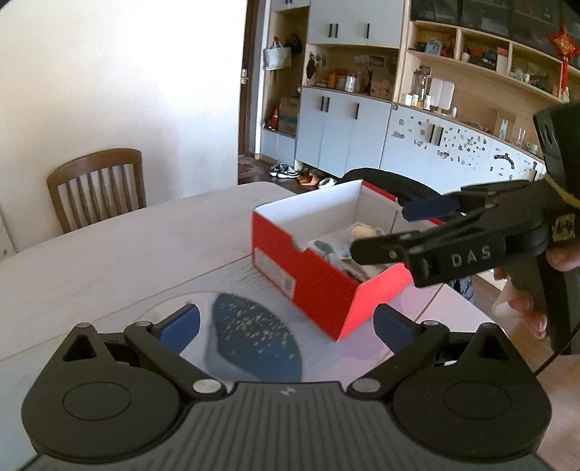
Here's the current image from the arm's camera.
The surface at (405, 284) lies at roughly 44.1 centimetres from the camera.
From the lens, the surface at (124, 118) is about 93.7 centimetres away.
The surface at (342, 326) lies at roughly 32.9 centimetres from the camera.
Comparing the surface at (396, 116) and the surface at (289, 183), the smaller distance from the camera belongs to the surface at (396, 116).
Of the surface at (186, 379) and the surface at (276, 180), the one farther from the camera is the surface at (276, 180).
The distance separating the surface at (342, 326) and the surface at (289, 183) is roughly 254.2 centimetres.
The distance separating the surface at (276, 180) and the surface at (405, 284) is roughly 250.3 centimetres.
